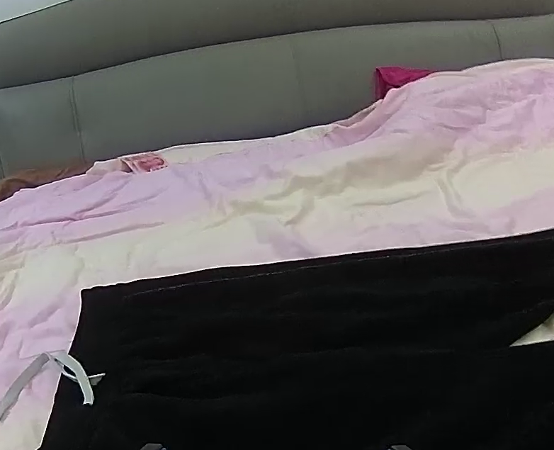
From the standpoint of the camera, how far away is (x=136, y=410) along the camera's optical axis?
0.46 metres

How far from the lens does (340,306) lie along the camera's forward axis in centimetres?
62.7

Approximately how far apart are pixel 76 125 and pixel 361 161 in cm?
86.6

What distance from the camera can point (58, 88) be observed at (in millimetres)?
1398

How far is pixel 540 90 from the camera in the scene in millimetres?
1223

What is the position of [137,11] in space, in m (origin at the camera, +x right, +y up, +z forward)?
(-0.387, 0.626, 1.389)

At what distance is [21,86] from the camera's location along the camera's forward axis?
1401 millimetres

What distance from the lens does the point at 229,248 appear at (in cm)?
82.3

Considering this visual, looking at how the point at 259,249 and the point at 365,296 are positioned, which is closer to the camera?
the point at 365,296

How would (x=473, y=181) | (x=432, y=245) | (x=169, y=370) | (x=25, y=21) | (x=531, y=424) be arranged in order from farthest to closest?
(x=25, y=21)
(x=473, y=181)
(x=432, y=245)
(x=169, y=370)
(x=531, y=424)

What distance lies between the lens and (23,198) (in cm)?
111.1

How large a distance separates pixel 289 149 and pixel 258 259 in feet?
1.54

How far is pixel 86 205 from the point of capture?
3.472 ft

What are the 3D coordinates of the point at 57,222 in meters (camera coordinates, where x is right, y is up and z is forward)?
(-0.446, 0.019, 1.012)

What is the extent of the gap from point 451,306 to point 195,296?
32.4 centimetres

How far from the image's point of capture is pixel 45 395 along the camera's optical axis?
52.6 centimetres

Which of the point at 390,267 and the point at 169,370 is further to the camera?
the point at 390,267

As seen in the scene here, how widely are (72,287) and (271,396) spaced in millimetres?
436

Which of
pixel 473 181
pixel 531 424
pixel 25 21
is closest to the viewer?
pixel 531 424

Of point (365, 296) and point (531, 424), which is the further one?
point (365, 296)

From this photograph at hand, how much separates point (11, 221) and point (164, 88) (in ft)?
1.93

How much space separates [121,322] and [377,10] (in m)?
1.22

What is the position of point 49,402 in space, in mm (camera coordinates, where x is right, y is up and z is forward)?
(-252, -186, 515)
